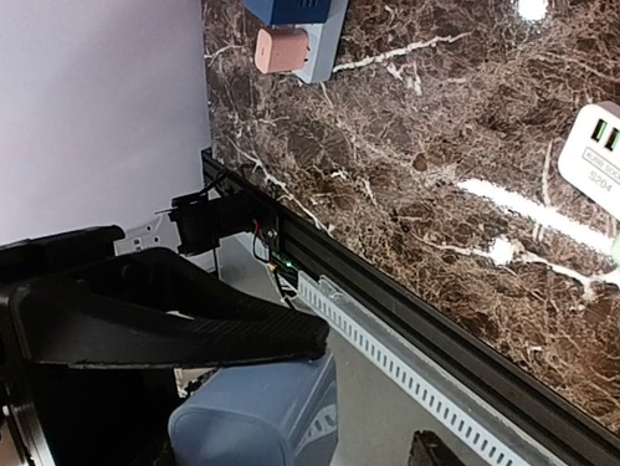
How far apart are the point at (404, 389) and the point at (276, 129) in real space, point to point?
35.9 centimetres.
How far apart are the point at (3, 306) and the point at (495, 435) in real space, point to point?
39.9 centimetres.
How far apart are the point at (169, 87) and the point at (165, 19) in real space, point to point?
12.8 centimetres.
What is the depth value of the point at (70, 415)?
10.9 centimetres.
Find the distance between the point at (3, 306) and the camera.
9.6 centimetres.
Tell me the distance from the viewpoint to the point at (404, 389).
45.3 centimetres.
